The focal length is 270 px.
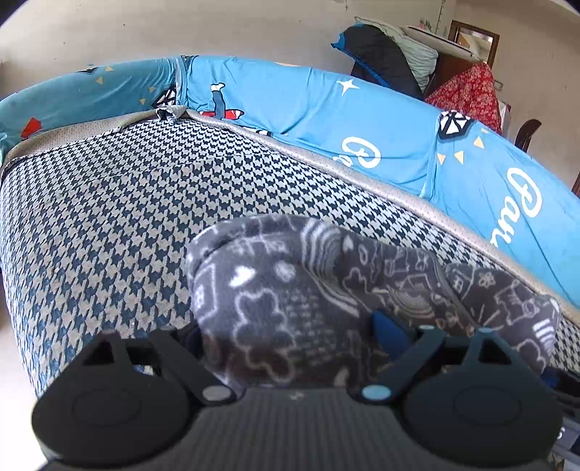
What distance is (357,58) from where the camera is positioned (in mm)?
1106

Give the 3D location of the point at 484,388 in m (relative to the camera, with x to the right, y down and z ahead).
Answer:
(0.049, 0.036, 0.051)

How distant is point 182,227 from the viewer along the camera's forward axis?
0.29 metres

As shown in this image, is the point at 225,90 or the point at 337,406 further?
the point at 225,90

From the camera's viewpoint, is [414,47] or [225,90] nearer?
[225,90]

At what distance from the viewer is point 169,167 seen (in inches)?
14.81

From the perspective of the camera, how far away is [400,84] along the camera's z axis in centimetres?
113.3

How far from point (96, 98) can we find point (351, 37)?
122.8 cm

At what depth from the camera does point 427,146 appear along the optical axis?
384 mm

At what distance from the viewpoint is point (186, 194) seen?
34.5cm

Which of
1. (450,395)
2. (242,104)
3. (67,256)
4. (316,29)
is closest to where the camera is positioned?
(450,395)

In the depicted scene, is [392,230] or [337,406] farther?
[392,230]

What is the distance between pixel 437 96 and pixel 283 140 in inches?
43.34

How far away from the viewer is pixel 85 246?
236mm

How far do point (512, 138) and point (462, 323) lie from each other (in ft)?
6.91

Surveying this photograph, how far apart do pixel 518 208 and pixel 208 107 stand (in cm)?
71.6

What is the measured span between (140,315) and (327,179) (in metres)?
0.34

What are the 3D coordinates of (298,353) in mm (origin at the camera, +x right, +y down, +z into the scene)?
(1, 39, 96)

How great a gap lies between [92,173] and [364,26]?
143.8cm

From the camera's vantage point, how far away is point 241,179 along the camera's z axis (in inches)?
15.46

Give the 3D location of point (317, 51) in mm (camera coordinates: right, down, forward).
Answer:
(122, -1171, 1274)

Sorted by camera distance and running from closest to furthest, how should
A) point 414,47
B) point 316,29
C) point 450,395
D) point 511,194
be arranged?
1. point 450,395
2. point 511,194
3. point 414,47
4. point 316,29

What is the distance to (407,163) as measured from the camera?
0.41 m
